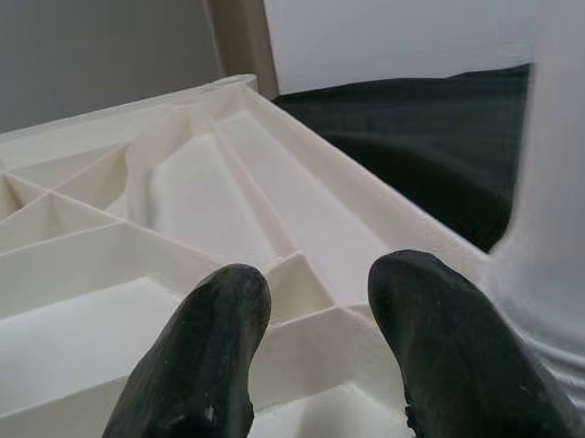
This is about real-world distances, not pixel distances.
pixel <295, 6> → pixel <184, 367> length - 19.0 inches
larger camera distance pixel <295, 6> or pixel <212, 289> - pixel <295, 6>
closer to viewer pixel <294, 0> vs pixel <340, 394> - pixel <340, 394>
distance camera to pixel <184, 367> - 2.5 inches
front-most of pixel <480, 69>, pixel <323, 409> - pixel <323, 409>
